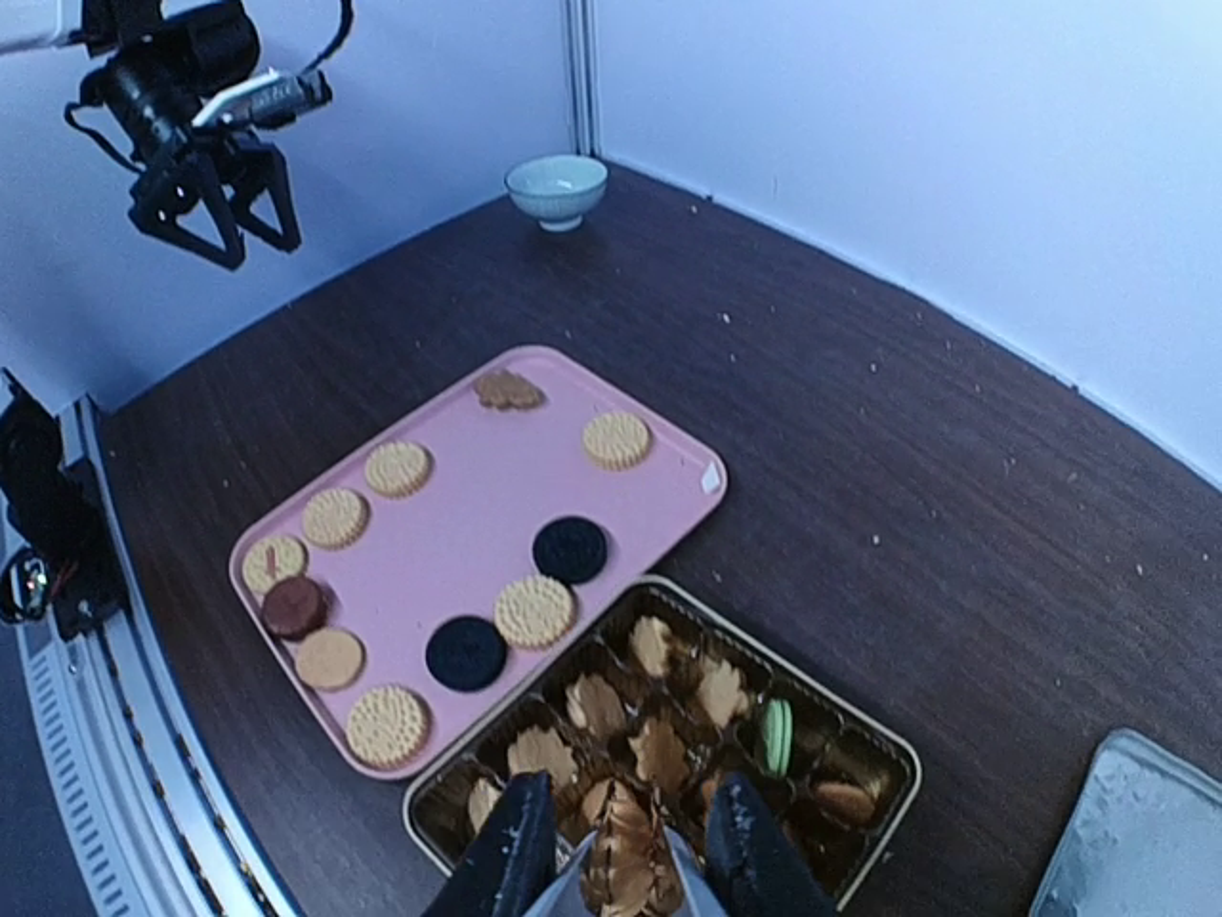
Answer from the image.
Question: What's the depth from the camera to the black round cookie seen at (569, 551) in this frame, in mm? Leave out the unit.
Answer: 397

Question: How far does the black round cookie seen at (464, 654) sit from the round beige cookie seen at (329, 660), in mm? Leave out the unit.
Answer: 86

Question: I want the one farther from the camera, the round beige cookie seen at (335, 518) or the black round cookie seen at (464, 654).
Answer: round beige cookie

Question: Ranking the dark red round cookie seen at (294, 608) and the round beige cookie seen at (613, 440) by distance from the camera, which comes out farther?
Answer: round beige cookie

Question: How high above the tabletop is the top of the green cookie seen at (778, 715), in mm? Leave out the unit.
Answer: 48

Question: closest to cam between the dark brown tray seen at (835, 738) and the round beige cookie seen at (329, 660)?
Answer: dark brown tray

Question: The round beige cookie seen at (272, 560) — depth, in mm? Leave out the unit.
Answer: 396

